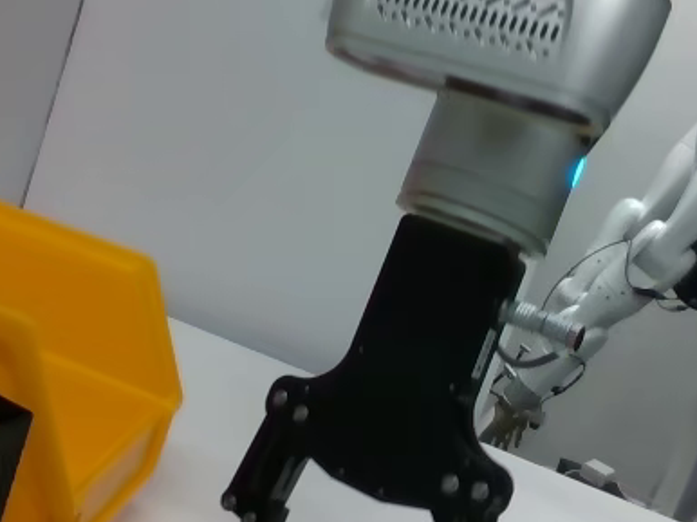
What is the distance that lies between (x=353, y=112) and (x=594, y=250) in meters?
1.37

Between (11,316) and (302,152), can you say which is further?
(302,152)

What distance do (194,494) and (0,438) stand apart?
0.26 metres

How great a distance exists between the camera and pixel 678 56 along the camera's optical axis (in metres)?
2.51

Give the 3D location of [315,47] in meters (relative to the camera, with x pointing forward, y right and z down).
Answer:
(0.824, -0.025, -0.161)

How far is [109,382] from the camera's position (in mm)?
514

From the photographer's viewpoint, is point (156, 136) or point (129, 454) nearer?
point (129, 454)

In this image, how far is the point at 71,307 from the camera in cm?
51.2

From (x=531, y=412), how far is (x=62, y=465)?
72.32 inches

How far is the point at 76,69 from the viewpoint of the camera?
845 millimetres

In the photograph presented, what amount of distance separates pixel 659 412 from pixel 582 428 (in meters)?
0.18

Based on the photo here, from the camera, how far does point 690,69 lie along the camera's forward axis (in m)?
2.51

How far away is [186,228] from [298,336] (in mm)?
123

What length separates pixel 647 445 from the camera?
268.1 cm

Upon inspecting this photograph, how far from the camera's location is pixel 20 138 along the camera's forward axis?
822mm

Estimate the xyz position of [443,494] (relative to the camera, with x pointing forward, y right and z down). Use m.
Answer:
(0.396, 0.033, 0.082)

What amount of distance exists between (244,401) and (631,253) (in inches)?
54.46

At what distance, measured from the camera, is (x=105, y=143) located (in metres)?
0.85

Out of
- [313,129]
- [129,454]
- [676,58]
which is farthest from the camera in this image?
[676,58]

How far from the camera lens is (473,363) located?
0.40m

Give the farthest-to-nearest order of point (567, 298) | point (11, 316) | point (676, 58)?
point (676, 58), point (567, 298), point (11, 316)

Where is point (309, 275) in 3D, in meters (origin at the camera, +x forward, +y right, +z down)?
(0.857, -0.030, 0.011)

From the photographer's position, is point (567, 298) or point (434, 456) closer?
point (434, 456)
